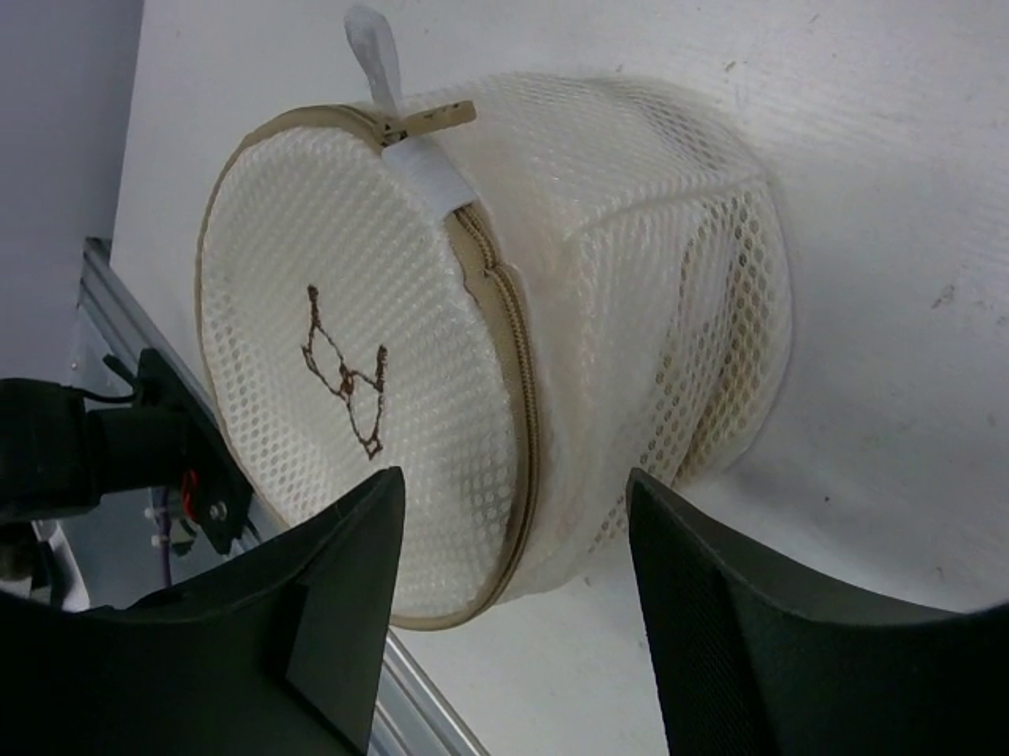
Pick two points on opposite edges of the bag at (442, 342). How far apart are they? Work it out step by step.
True size ≈ 21.5 cm
Endpoints: (282, 516), (677, 90)
Size in the image = √((677 - 282)² + (516 - 90)²) = 581 px
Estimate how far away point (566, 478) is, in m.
0.156
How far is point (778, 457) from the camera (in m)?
0.202
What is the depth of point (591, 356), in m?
0.154
